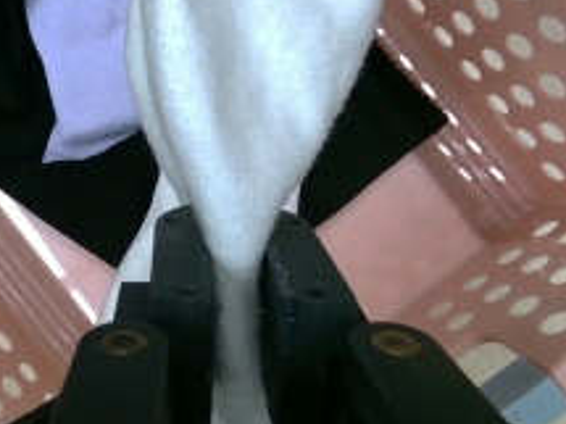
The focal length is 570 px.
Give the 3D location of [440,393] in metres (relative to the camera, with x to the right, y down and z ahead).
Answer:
(0.016, 0.019, 0.064)

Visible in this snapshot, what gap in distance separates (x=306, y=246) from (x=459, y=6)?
127 mm

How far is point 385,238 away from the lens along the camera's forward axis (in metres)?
0.23

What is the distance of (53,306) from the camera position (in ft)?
0.73

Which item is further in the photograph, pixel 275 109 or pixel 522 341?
pixel 522 341

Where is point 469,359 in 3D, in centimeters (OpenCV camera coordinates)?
(5.4, 4.3, 18.0)

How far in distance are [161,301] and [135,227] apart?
13.4 centimetres

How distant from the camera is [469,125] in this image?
23.0 centimetres

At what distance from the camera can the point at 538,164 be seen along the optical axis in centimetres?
21.8

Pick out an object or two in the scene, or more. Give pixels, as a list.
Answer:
- white sock (254, 61)

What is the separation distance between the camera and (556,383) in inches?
6.13

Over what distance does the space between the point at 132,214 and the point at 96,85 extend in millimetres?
50

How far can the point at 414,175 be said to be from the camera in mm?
231

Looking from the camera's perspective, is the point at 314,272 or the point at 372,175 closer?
the point at 314,272

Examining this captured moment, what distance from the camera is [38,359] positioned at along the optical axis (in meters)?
0.21

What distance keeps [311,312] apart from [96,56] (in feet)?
0.53

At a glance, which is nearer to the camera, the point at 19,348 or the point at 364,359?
the point at 364,359

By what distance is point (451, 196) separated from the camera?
0.23m
